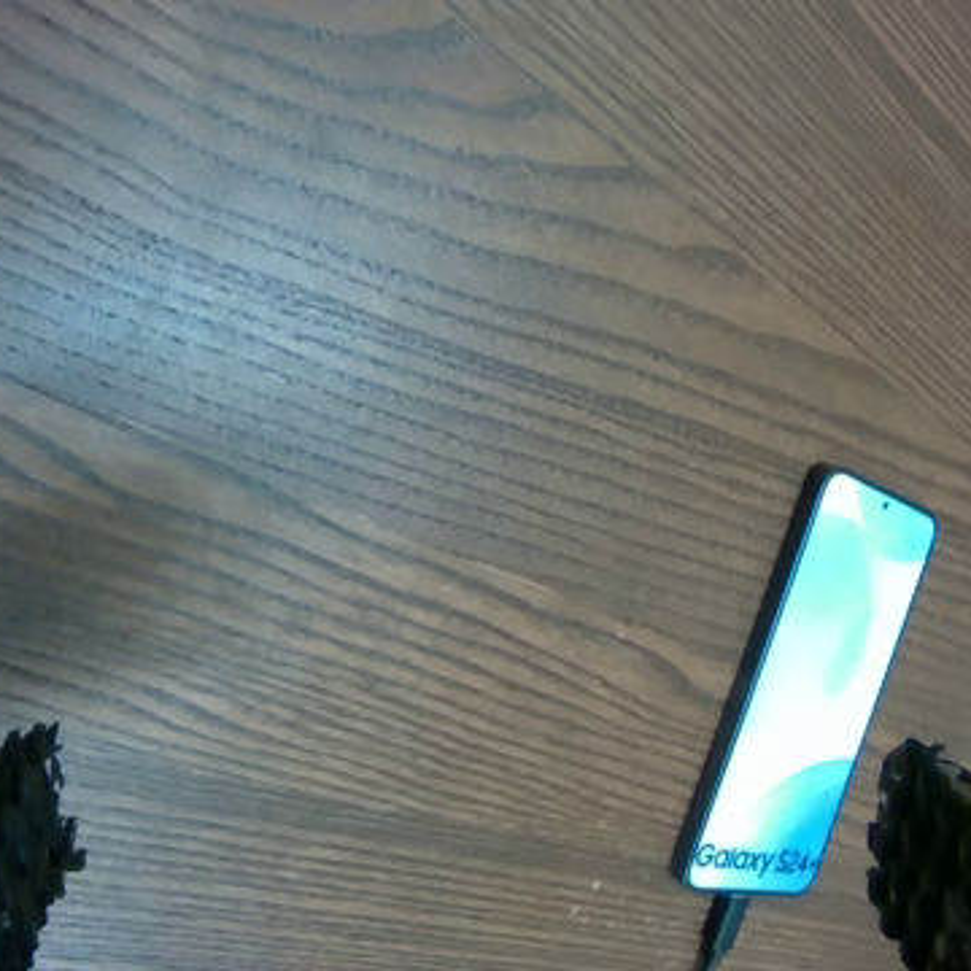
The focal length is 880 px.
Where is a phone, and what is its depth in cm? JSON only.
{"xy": [859, 543], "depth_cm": 31.5}
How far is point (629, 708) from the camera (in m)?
0.283
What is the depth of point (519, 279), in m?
0.233
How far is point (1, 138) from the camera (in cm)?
16.8
